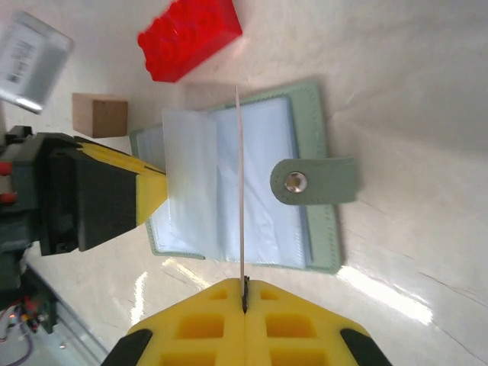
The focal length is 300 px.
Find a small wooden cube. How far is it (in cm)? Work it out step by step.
Position in the image: (99, 114)
Edges: (72, 115), (127, 115)
Size in pixels = 127 - 72 = 55 px
Actual size ≈ 4.1 cm
Distance = focal length × actual size / size in pixels = 300 × 4.1 / 55 = 22.4 cm
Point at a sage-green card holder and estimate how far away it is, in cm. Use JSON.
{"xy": [320, 229], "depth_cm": 16.4}
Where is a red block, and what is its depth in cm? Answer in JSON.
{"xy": [191, 34], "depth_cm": 16.8}
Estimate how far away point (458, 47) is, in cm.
11.9
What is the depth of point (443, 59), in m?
0.123
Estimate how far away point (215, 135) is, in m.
0.189
